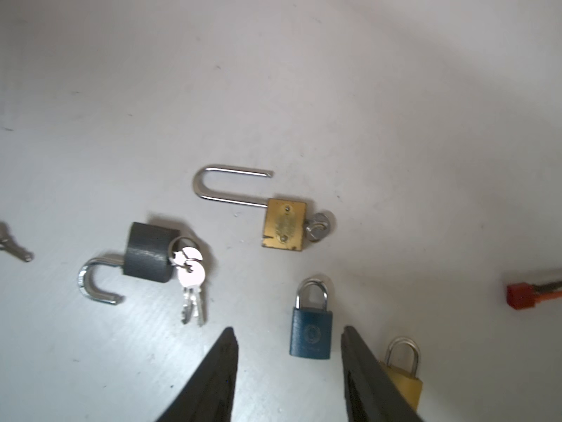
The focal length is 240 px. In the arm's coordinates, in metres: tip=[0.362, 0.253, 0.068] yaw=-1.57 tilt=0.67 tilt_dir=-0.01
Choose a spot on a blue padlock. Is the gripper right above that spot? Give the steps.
Blue padlock: at (310, 334)
Spot straight below the gripper: (286, 309)
Gap right in the picture ≈ 0.014 m
Gap up in the picture ≈ -0.012 m
Picture right, in the arm's axes = (cos(yaw), sin(yaw)) = (cos(-1.57), sin(-1.57)) = (0.001, -1.000)
Picture up, in the arm's axes = (-sin(yaw), cos(yaw)) = (1.000, 0.001)
Move = gap right * picture right + gap up * picture up = 0.014 * (0.001, -1.000) + (-0.012) * (1.000, 0.001) = (-0.012, -0.014) m
Goal = tip + move = (0.362, 0.253) + (-0.012, -0.014) = (0.350, 0.239) m
Distance to move = sqrt((-0.012)^2 + (-0.014)^2) = 0.018 m
Lined up (within 0.02 m)? 0.018 < 0.02, so yes
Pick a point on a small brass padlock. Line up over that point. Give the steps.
Small brass padlock: at (401, 372)
Spot straight below the gripper: (286, 309)
Gap right in the picture ≈ 0.067 m
Gap up in the picture ≈ -0.032 m
Picture right, in the arm's axes = (cos(yaw), sin(yaw)) = (cos(-1.57), sin(-1.57)) = (0.001, -1.000)
Picture up, in the arm's axes = (-sin(yaw), cos(yaw)) = (1.000, 0.001)
Move = gap right * picture right + gap up * picture up = 0.067 * (0.001, -1.000) + (-0.032) * (1.000, 0.001) = (-0.032, -0.067) m
Goal = tip + move = (0.362, 0.253) + (-0.032, -0.067) = (0.330, 0.186) m
Distance to move = sqrt((-0.032)^2 + (-0.067)^2) = 0.074 m
Already lined up (within 0.02 m)? 0.074 >= 0.02, so no
